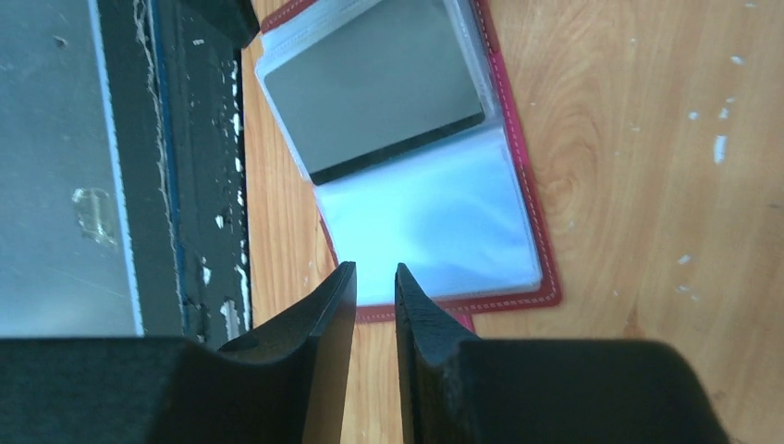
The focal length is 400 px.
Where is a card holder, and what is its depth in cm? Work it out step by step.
Position in the image: (431, 207)
Opposite edges: (312, 180), (519, 128)
Apparent size = √((519 − 312)² + (180 − 128)²) = 213 px
True size ≈ 9.3 cm
Distance = focal length × true size ÷ apparent size = 400 × 9.3 ÷ 213 = 17.5 cm
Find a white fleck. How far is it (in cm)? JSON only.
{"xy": [719, 143], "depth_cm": 12.6}
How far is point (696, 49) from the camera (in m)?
0.123
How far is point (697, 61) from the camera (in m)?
0.124
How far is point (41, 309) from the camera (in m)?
0.407
